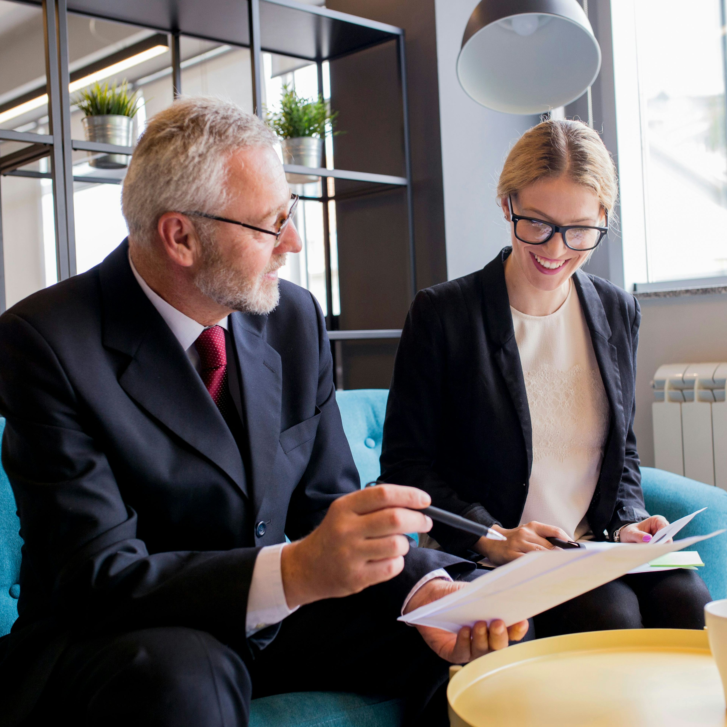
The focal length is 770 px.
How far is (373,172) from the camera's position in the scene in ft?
10.3

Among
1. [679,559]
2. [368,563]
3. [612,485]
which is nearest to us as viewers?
[368,563]

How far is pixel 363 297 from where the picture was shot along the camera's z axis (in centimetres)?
323

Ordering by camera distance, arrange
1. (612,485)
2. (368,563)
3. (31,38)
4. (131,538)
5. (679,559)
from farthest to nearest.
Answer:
(31,38), (612,485), (679,559), (131,538), (368,563)

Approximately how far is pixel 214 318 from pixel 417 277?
6.25 ft

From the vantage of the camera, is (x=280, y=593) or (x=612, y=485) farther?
(x=612, y=485)

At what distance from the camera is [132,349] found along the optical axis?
112 cm

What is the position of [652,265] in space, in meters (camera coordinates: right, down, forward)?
(1.17, -0.40, 3.10)

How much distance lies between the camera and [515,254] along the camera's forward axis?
159 centimetres

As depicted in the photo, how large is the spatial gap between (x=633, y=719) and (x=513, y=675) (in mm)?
176

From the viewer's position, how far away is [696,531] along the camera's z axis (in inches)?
61.7

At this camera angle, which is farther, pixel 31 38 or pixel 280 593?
pixel 31 38

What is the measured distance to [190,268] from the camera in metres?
1.20

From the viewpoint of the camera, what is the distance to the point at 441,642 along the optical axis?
1.09m

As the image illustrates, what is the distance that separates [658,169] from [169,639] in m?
2.83

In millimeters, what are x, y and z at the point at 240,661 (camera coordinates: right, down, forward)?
(-148, 357, 916)

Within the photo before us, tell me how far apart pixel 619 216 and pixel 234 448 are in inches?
94.3

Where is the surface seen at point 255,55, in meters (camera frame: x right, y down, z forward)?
(-0.37, -1.06, 2.64)

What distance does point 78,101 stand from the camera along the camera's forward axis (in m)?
2.50

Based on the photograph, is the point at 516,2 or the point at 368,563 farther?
the point at 516,2

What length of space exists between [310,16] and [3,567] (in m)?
2.24

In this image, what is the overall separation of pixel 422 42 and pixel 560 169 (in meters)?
1.72

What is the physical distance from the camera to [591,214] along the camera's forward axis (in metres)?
1.48
